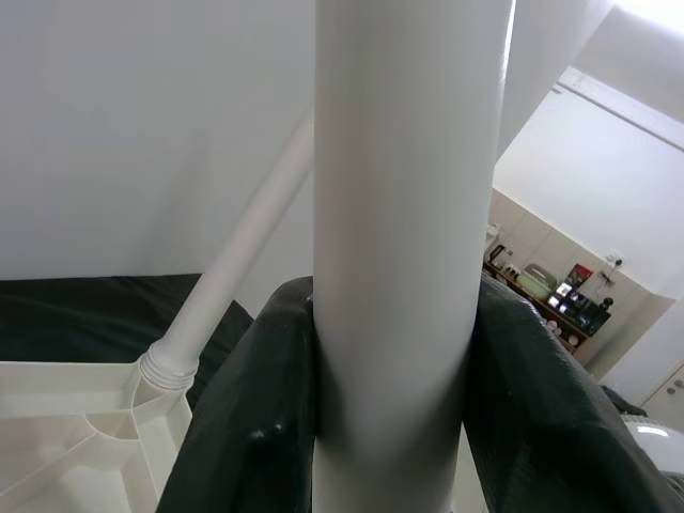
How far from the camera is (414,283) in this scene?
0.208 feet

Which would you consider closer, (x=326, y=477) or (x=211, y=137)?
(x=326, y=477)

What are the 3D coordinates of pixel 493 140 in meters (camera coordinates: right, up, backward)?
(0.022, 0.017, -0.066)

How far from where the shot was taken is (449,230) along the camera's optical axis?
63 millimetres

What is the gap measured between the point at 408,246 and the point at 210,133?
1.838 ft

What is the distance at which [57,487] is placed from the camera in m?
0.311

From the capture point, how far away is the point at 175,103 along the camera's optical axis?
1.643ft

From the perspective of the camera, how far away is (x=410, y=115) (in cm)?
5.9

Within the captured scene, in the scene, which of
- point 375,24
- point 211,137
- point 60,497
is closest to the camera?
point 375,24

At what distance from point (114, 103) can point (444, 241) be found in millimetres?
479

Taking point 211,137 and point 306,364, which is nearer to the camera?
point 306,364

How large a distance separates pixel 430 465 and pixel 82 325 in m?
0.500

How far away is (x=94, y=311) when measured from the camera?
0.501m

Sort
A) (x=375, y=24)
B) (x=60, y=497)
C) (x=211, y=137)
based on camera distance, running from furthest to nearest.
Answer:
(x=211, y=137) → (x=60, y=497) → (x=375, y=24)

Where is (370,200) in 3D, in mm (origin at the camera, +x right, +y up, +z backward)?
(4, 7, -62)

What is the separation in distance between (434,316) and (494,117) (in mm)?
31

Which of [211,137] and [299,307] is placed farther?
[211,137]

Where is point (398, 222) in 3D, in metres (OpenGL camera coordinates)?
(0.008, 0.004, -0.062)

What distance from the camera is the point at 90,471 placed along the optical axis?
33.4 centimetres

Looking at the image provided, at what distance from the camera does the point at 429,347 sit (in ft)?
0.217

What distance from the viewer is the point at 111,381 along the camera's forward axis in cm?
38.3

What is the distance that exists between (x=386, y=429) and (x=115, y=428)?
368 millimetres
